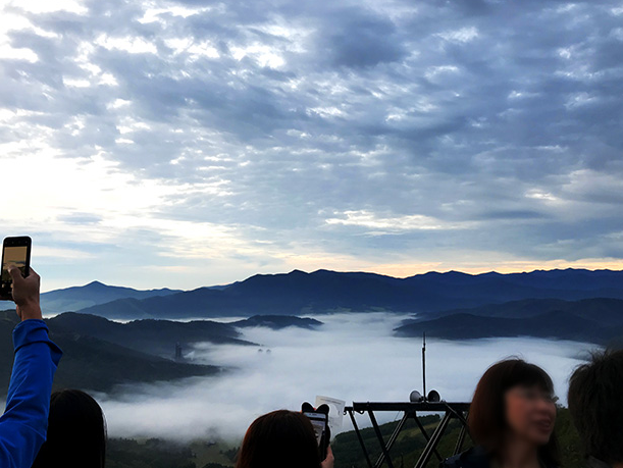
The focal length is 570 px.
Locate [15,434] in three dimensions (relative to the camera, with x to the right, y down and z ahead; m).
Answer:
(-0.93, 0.63, 1.79)

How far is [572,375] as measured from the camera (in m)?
3.06

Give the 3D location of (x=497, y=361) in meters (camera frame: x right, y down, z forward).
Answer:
(1.03, 0.70, 3.15)

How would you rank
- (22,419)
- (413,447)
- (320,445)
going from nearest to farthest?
(22,419) < (320,445) < (413,447)

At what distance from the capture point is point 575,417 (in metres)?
2.97

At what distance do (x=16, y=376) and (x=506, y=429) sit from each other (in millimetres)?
2400

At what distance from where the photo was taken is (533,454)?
306 cm

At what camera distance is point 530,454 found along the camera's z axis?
3.05 metres

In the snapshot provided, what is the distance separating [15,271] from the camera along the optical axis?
7.05ft

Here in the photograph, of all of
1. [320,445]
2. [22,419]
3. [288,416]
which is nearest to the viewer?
[22,419]

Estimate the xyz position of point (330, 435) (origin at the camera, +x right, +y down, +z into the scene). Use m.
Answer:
(0.13, 1.32, 3.73)

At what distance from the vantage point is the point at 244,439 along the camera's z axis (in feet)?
8.92

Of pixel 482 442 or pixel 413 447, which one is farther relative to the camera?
pixel 413 447

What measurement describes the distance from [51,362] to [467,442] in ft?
38.0

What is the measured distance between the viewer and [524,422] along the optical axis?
3.01m

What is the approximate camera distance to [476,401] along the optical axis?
3108 millimetres

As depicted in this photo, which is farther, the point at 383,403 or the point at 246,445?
the point at 383,403

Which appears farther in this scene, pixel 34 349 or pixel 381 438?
pixel 381 438

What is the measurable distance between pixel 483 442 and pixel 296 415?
1122mm

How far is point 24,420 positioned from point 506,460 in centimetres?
240

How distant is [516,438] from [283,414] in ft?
4.24

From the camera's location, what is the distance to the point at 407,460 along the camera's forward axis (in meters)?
41.7

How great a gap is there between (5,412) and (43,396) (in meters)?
0.12
